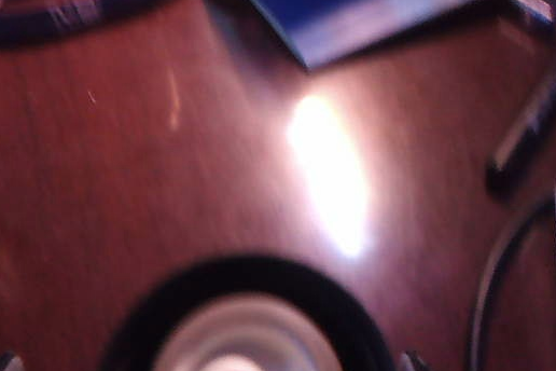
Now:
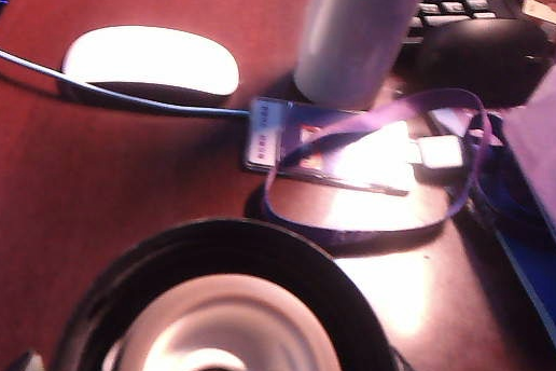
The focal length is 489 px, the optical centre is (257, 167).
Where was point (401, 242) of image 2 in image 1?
[137, 10]
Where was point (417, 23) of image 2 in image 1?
out of view
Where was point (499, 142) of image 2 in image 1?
out of view
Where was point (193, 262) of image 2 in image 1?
on the gripper
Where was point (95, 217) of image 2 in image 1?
out of view
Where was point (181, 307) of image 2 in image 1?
moved
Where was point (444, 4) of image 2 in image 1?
out of view
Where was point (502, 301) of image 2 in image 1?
[232, 21]
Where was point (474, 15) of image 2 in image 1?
out of view
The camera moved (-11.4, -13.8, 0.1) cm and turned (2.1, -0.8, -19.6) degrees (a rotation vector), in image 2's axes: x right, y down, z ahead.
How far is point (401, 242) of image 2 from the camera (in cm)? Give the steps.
Same point in image 1: (137, 10)
Lens distortion: small
Without the rotation = (137, 10) rotated by (-2.1, 0.8, 19.6) degrees = (201, 0)
Disparity in y = 0 − 242 = -242 px
Pixels from centre = 0 − 167 = -167 px
Depth = (focal length × move down − pixels from centre × move ahead) ÷ disparity = (489 × (-13.8) − (-167) × 0.1) ÷ (-242) = (-6748.2 − (-16.7)) ÷ (-242) = -6731.5 ÷ (-242) = 27.8 cm
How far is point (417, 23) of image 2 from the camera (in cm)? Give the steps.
Same point in image 1: out of view, so can't triangulate
Depth by eye ≈ 38.4 cm
